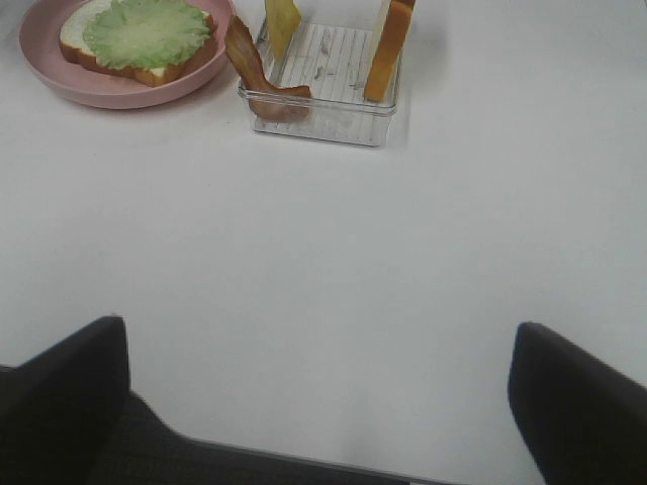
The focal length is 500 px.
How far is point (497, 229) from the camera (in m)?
0.399
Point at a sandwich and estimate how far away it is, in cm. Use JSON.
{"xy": [154, 42], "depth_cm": 47.5}
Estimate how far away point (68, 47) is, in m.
0.482
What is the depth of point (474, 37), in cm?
54.1
